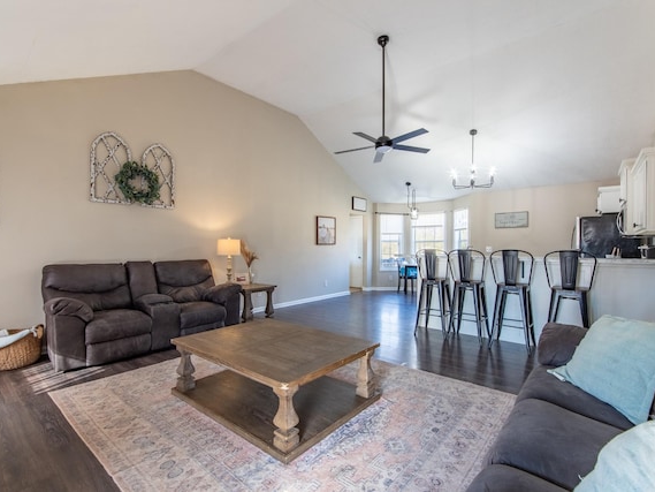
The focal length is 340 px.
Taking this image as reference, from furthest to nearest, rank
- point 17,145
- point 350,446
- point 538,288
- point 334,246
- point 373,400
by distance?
point 334,246, point 538,288, point 17,145, point 373,400, point 350,446

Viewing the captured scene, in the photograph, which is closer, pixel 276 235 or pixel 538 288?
pixel 538 288

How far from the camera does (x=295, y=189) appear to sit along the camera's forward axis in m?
6.93

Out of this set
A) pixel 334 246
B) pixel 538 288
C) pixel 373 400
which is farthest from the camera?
pixel 334 246

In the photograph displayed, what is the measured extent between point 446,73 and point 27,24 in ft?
15.7

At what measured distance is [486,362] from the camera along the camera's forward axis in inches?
142

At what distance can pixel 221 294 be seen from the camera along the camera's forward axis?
4.56 metres

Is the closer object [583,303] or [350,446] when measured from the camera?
[350,446]

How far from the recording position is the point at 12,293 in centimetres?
363

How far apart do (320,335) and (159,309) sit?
6.90ft

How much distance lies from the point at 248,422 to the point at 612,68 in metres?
5.83

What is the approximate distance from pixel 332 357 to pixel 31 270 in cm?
363

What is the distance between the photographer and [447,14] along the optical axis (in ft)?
12.5

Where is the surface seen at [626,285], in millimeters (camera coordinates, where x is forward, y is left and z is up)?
(3683, -3242, -425)

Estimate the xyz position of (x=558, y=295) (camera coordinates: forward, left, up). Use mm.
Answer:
(3881, -2644, -567)

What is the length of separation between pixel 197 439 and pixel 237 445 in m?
0.28

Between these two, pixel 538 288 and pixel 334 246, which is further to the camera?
pixel 334 246

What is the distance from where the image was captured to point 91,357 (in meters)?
3.34

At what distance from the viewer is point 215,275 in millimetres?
5607

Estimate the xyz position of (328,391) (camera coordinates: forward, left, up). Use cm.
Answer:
(273, -1, -117)

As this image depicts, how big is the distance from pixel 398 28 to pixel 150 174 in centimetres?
368

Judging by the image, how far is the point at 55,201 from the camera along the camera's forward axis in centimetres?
390

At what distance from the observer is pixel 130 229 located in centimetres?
453
